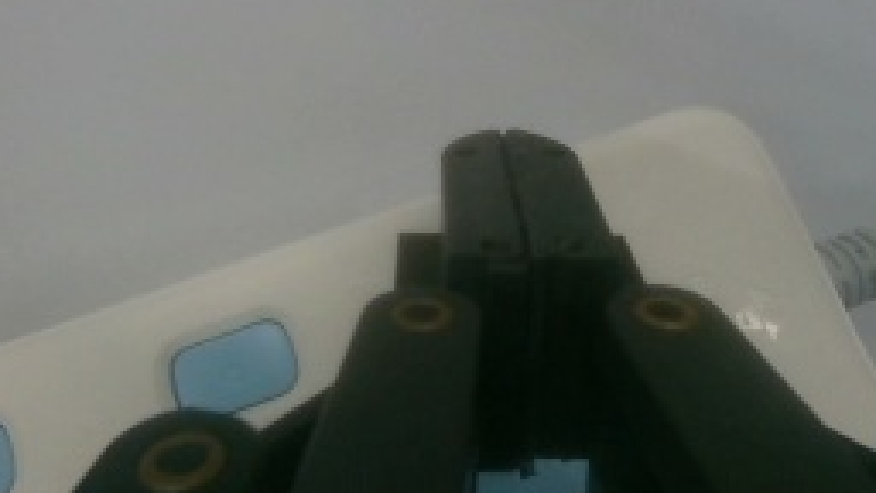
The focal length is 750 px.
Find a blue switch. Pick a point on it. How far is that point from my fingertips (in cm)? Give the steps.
Where the fingertips would meet: pixel (495, 186), depth ≈ 11.2 cm
Blue switch: pixel (234, 364), depth ≈ 11.2 cm
Forward = object depth − fingertip depth = 11.2 − 11.2 = 0.0 cm
Right of the fingertips ≈ -3.9 cm
Down from the fingertips ≈ 2.7 cm
Total distance = √(forward² + right² + down²) = √(0.0² + (-3.9)² + 2.7²) = 4.7 cm
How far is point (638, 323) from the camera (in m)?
0.070
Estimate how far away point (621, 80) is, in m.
0.162
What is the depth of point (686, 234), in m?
0.121
